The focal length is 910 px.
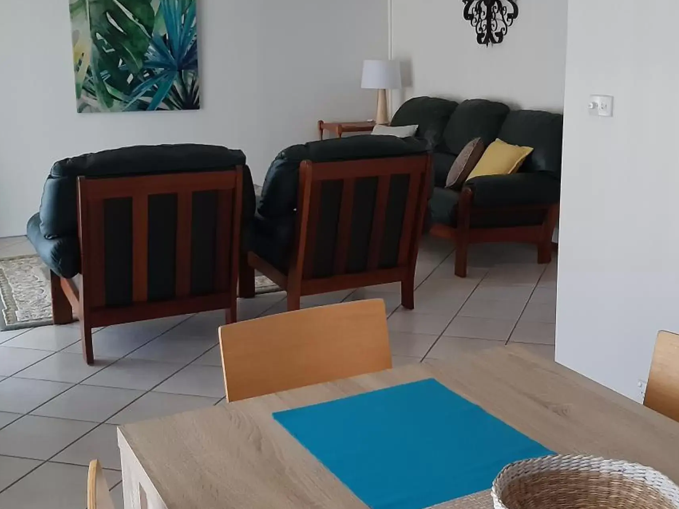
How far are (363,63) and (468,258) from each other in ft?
8.75

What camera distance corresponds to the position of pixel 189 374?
3.91m

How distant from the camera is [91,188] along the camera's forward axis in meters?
3.71

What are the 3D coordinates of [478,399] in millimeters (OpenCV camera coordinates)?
(278, 290, 1802)

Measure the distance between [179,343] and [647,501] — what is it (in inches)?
128

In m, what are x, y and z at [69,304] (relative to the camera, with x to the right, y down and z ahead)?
(-1.34, 0.25, 4.68)

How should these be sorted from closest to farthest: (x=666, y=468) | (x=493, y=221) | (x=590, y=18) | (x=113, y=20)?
1. (x=666, y=468)
2. (x=590, y=18)
3. (x=493, y=221)
4. (x=113, y=20)

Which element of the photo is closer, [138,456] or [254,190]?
[138,456]

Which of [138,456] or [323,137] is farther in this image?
[323,137]

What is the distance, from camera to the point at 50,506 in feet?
9.40

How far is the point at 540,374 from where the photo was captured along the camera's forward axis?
6.30 ft

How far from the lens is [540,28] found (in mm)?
5928

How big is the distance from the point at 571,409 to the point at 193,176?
8.13 ft

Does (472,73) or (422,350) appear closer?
(422,350)

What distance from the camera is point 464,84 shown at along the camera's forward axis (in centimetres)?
686

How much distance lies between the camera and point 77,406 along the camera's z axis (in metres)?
3.61

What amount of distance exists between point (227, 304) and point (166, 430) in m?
2.61

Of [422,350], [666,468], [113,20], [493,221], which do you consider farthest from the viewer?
[113,20]

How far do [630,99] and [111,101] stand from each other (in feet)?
15.3

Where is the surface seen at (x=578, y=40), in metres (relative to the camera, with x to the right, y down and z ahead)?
(0.86, -0.78, 3.22)

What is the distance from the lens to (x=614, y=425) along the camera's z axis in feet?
5.45

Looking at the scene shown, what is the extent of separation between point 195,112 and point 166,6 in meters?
0.82

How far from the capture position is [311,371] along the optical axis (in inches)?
81.6
